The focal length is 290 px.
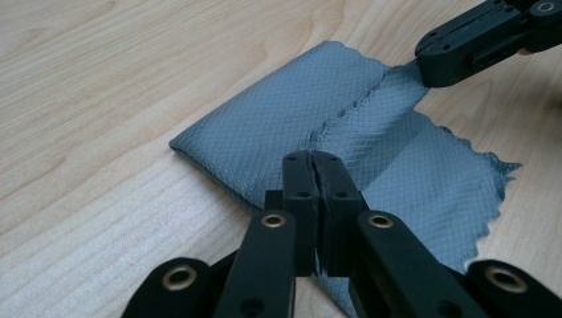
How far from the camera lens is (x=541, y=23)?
0.379 feet

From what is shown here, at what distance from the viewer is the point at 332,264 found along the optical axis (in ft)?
0.25

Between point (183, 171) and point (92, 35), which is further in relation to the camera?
point (92, 35)

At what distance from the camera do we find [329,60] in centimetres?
18.0

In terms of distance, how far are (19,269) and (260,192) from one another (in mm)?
96

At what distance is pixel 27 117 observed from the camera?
0.470ft

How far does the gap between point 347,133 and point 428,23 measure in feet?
0.59

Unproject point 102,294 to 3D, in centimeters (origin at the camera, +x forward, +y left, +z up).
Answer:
(10.8, 6.8, -5.1)

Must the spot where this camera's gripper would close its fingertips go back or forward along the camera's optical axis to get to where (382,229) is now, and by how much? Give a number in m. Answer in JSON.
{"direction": "back", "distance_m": 0.047}

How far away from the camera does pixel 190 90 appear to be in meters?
0.17

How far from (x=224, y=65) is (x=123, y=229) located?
111 mm

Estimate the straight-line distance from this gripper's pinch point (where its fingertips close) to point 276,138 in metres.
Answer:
0.03

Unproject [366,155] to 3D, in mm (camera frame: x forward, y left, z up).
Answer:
(135, -40, 2)

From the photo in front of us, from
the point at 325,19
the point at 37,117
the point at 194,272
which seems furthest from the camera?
the point at 325,19

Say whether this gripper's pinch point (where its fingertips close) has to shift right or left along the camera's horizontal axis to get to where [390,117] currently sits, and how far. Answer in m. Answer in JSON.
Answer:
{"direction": "right", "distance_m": 0.039}

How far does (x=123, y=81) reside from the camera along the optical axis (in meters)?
0.16

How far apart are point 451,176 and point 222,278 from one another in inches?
5.25

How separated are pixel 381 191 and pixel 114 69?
16.2 centimetres

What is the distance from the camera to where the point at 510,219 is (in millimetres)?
147

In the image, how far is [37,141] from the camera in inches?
5.40

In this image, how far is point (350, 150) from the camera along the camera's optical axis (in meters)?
0.12

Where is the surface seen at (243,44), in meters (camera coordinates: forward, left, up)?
(0.192, 0.025, 0.077)

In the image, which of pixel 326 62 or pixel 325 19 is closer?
pixel 326 62

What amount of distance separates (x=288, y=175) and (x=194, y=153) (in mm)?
51

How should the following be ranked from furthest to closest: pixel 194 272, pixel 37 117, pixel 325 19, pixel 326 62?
1. pixel 325 19
2. pixel 326 62
3. pixel 37 117
4. pixel 194 272

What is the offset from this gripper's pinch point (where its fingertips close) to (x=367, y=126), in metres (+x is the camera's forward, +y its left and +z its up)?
(0.009, -0.027, 0.021)

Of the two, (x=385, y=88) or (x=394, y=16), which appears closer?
(x=385, y=88)
